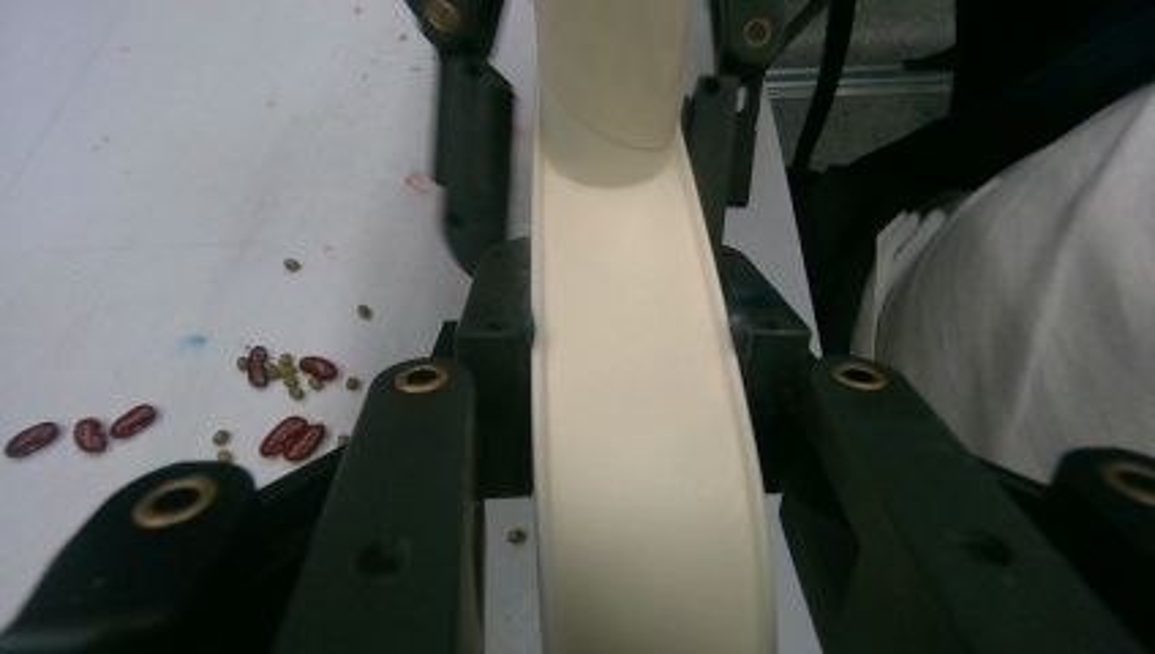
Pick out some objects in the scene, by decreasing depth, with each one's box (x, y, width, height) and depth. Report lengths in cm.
red kidney bean: [248, 346, 22, 41], 21.2 cm
red kidney bean: [300, 357, 38, 25], 20.7 cm
red kidney bean: [109, 403, 49, 36], 20.4 cm
red kidney bean: [5, 422, 55, 36], 20.3 cm
red kidney bean: [74, 417, 35, 38], 20.2 cm
red kidney bean: [259, 417, 49, 41], 19.6 cm
red kidney bean: [283, 422, 44, 41], 19.2 cm

